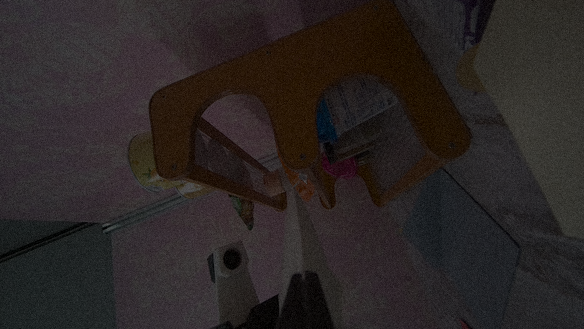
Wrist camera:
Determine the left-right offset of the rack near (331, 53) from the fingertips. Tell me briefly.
Looks like 1.2 inches right.
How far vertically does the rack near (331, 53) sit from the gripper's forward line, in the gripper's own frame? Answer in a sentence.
Move 1.9 inches up.
